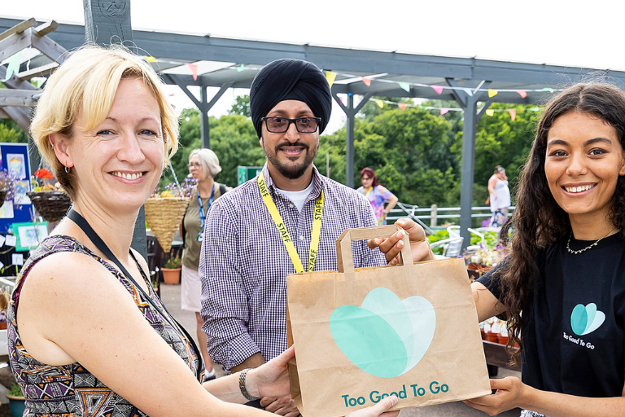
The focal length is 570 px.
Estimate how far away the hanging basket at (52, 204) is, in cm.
382.8
